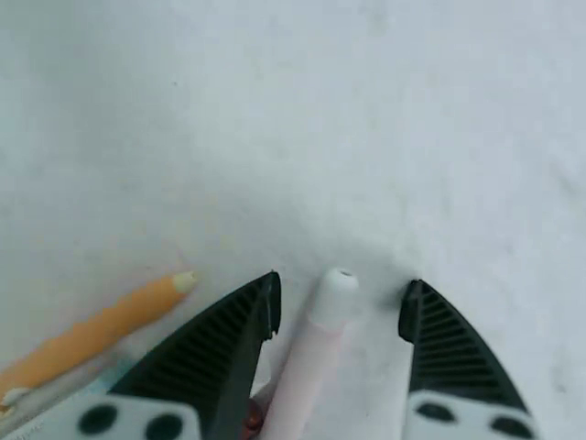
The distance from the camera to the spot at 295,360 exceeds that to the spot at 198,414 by 6.9 cm.
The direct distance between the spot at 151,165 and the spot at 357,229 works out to 7.3 cm.
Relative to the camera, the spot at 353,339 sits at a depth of 14.8 cm.
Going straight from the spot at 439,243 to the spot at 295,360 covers 6.5 cm.
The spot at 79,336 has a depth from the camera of 15.3 cm.
